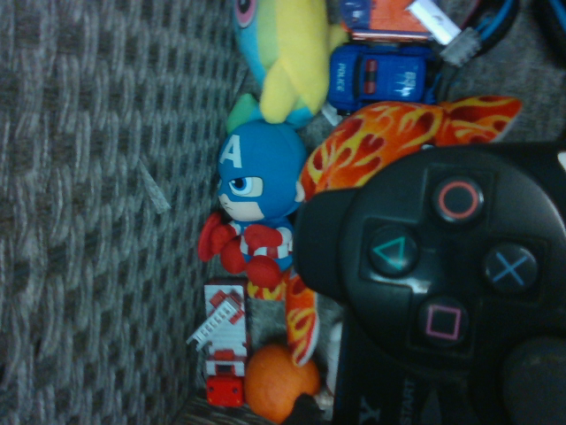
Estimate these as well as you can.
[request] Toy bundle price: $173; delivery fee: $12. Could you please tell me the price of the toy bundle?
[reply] $173
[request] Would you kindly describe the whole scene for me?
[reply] Several toys, including a Captain America plush, a blue police car, a red and white toy truck with a ladder and a flame-patterned soft item, lie beside a grey wicker-like surface. A black game controller fills much of the right side, with a round orange object near the bottom. Some cables can be seen at the top right.
[request] What is the depth value of the surface at (243,151)? Measure in cm. Just the number.
[reply] 40.0
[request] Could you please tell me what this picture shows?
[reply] It shows a black game controller in front of a collection of toys beside a grey woven surface.
[request] Can you tell how far the surface at (207,330) is from the camera? Measure in cm. Just the number.
[reply] 47.4
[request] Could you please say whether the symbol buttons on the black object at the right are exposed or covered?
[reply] They are exposed.
[request] Depth estimate for the surface at (520,47), please. Measure in cm. Just the number.
[reply] 37.4
[request] Camera distance of the orange ball at pixel (279,382)? Measure in cm. Just the number.
[reply] 44.3
